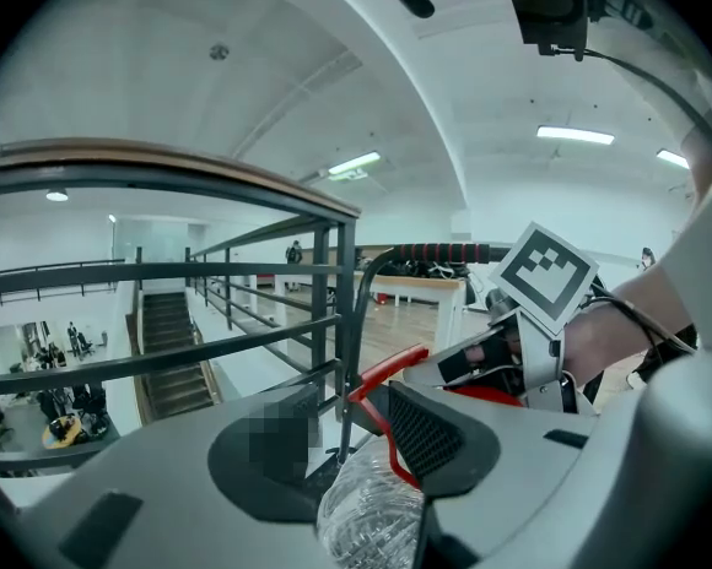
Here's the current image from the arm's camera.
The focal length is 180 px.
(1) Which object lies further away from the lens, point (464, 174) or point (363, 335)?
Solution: point (464, 174)
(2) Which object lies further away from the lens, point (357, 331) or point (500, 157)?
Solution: point (500, 157)
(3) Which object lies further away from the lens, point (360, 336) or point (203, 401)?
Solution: point (203, 401)
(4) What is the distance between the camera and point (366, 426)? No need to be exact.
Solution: 0.4 m
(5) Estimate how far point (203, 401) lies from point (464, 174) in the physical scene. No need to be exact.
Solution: 7.1 m
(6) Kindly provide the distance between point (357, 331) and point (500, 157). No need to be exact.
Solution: 4.5 m
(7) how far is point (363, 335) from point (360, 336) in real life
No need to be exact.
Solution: 1.8 m
